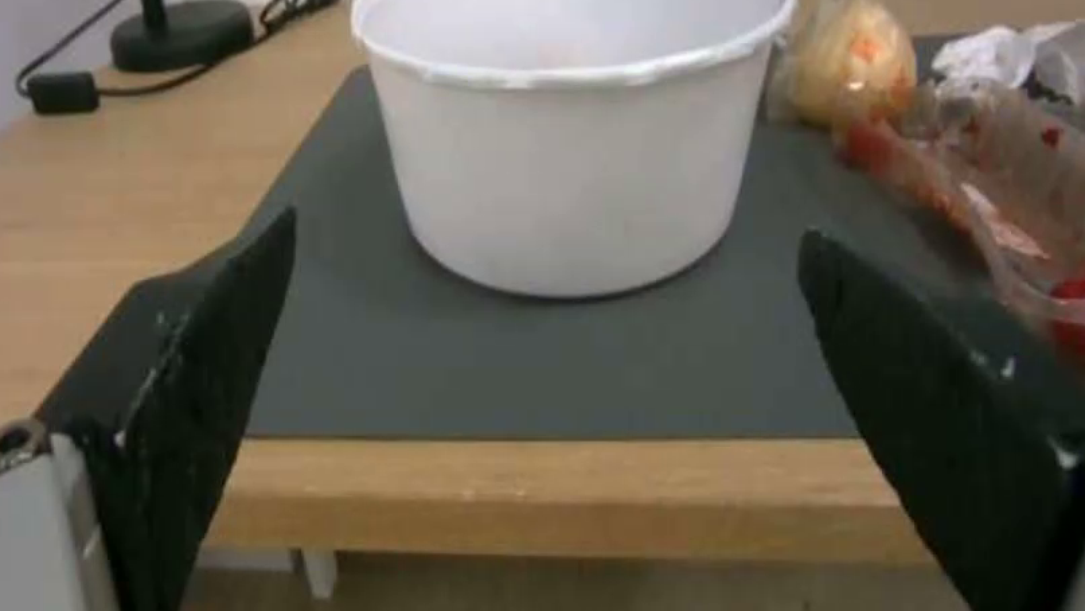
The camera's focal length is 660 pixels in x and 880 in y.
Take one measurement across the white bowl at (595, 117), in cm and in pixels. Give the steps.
True span ~ 16.9 cm
Edges: (388, 132), (755, 107)
Span in pixels = sqrt((755 - 388)**2 + (132 - 107)**2) = 368 px
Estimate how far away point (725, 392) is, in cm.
26.0
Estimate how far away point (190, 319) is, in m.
0.092
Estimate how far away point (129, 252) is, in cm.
38.4
